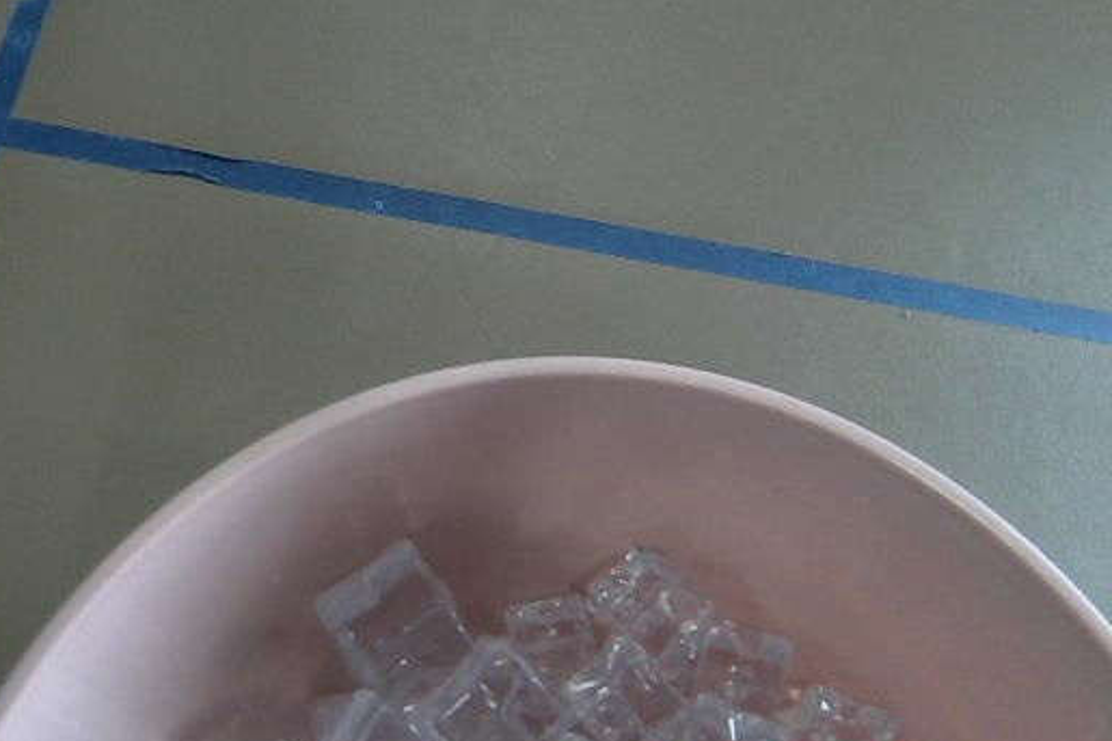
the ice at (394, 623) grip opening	26 millimetres
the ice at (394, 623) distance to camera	207 millimetres
